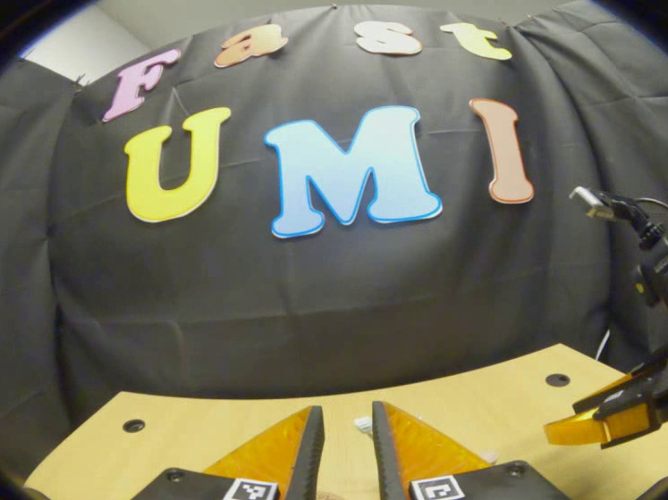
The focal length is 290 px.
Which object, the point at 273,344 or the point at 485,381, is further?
the point at 273,344

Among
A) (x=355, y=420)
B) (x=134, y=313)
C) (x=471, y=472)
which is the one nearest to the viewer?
(x=471, y=472)

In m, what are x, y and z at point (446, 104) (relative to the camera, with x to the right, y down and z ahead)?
(0.323, -0.503, 0.701)

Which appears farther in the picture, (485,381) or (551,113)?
(551,113)

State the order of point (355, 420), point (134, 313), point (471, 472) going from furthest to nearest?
1. point (134, 313)
2. point (355, 420)
3. point (471, 472)

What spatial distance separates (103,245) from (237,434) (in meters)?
0.677

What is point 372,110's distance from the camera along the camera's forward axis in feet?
2.285

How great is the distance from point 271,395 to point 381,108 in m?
0.926

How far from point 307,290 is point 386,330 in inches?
8.97

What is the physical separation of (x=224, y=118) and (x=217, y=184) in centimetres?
23.1

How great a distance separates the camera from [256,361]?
0.655 m

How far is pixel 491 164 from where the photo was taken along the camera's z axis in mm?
687

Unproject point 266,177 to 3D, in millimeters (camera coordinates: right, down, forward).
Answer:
(-166, -208, 680)

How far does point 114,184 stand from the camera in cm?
64.4

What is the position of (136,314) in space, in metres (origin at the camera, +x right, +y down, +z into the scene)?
(-0.548, 0.184, 0.635)

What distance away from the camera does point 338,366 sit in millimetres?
665

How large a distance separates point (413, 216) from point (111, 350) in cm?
97.1

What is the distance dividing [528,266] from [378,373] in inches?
21.68

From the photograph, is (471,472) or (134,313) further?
(134,313)

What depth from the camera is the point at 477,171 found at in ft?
2.248

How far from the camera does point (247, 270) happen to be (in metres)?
0.666

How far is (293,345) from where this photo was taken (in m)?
0.663

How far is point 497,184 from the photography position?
68.3 cm
